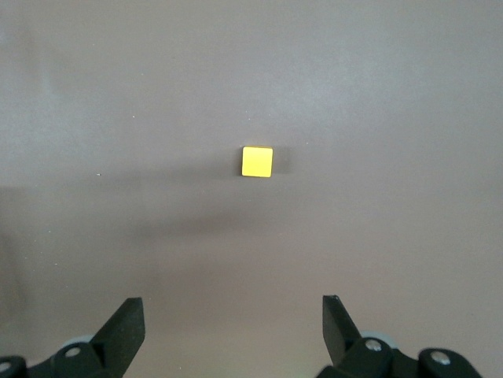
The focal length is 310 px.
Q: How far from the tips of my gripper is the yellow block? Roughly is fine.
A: Right now, the yellow block is 381 mm from the gripper tips.
